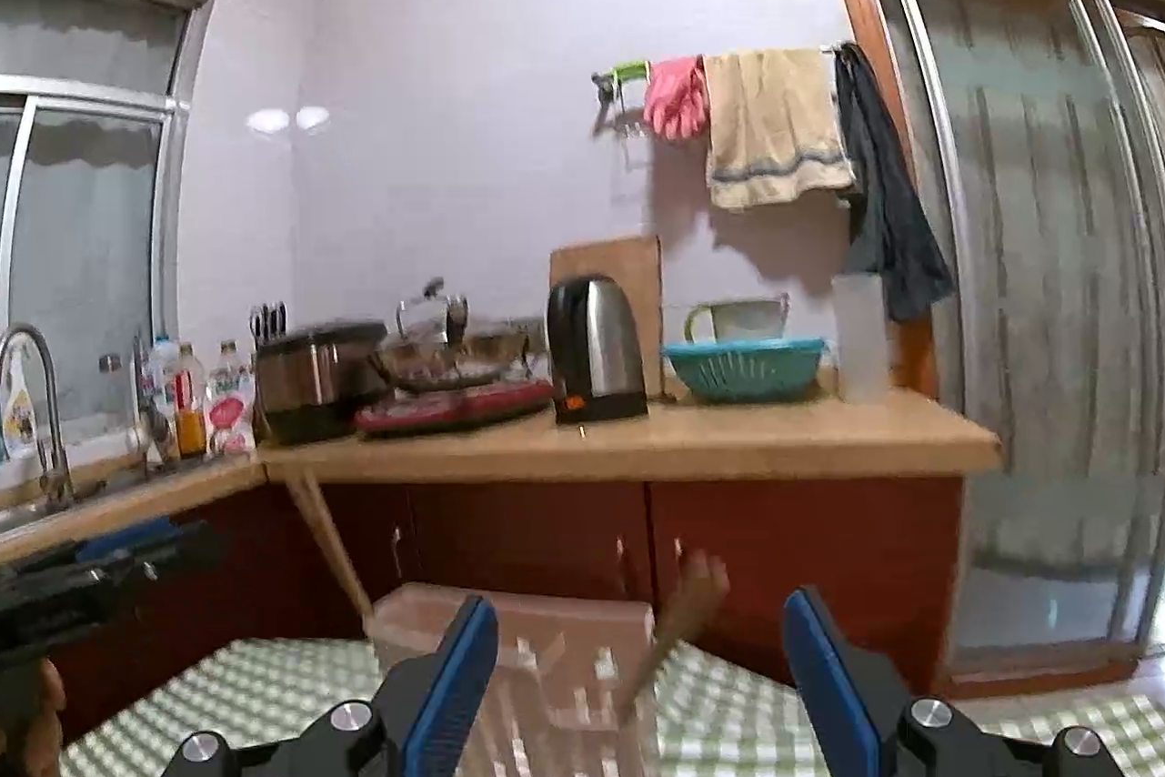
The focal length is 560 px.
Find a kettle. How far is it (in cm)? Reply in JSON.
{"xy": [597, 365], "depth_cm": 81.6}
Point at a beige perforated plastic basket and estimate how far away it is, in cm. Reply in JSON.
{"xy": [551, 751], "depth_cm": 29.6}
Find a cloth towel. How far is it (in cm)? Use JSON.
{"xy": [773, 123], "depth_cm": 93.7}
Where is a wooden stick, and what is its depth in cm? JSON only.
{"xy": [703, 587], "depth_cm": 21.0}
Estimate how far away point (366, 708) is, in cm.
7.5
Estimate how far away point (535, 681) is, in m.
0.281
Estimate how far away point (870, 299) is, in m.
0.835
